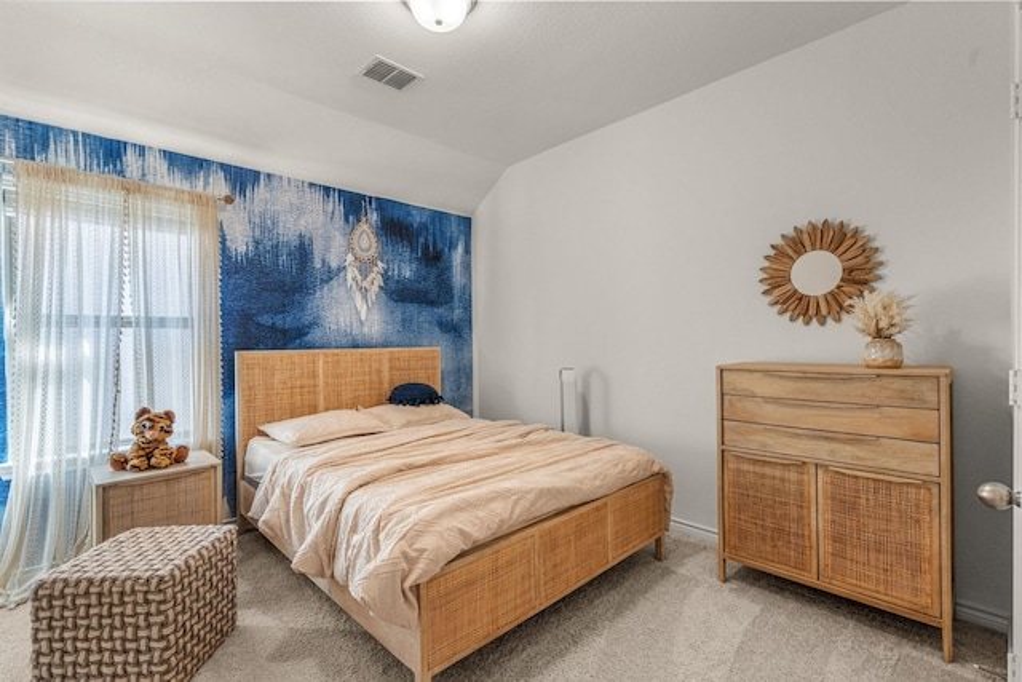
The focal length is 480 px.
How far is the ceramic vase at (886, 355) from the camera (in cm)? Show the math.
Opposite edges: (863, 353), (903, 353)
Actual size ≈ 17.7 cm
Size in pixels = 903 - 863 = 40 px
Distance = focal length × actual size / size in pixels = 480 × 17.7 / 40 = 212.4 cm
